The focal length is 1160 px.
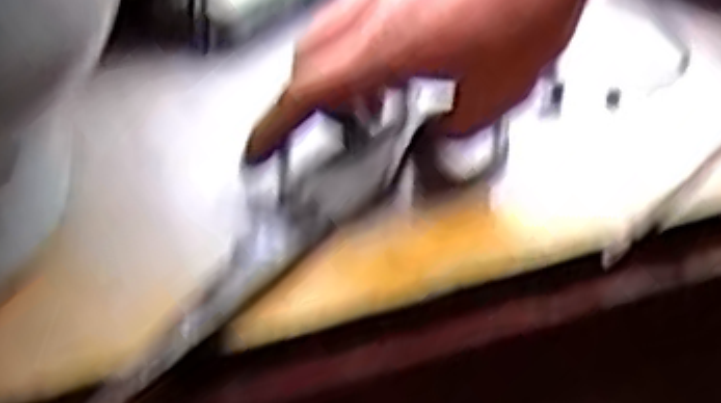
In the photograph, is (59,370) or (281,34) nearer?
(59,370)

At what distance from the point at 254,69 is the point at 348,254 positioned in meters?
0.178

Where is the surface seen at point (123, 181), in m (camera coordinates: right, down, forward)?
(-0.099, -0.008, 0.491)

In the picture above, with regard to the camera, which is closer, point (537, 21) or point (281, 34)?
point (537, 21)

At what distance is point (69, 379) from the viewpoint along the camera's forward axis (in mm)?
394

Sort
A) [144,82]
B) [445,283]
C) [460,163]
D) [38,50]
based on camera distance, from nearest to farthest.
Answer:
1. [38,50]
2. [445,283]
3. [460,163]
4. [144,82]

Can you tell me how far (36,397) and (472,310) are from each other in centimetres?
16.0

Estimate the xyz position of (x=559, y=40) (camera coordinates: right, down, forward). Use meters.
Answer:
(0.080, -0.064, 0.459)

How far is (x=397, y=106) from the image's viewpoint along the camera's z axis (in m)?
0.524

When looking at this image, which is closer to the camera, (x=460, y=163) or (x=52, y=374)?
(x=52, y=374)

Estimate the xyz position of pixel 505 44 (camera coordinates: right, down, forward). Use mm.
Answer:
(58, -62, 457)

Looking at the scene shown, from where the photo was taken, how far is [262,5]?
0.606m

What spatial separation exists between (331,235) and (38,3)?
0.492ft

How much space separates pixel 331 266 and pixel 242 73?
18.1 centimetres

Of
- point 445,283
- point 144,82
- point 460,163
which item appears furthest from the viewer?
point 144,82

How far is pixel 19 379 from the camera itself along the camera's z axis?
39.2 centimetres

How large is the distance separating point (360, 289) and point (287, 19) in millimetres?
222

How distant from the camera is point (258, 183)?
1.593ft

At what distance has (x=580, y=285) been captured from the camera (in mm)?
450

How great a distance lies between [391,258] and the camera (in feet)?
1.461

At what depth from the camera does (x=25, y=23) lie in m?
0.353

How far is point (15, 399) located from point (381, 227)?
153 millimetres

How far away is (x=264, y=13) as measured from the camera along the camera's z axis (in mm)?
604
